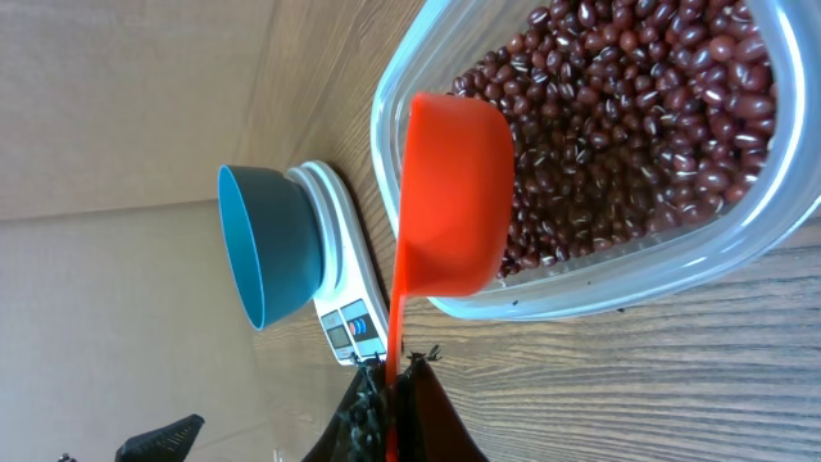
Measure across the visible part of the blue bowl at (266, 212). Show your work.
Real span ≈ 13.8 cm
Edge pixels: (255, 168), (289, 313)
Apparent span = √((289 - 255)² + (313 - 168)²) = 149 px
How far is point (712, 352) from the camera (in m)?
0.160
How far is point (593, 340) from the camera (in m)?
0.205
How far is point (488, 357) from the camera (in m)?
0.278
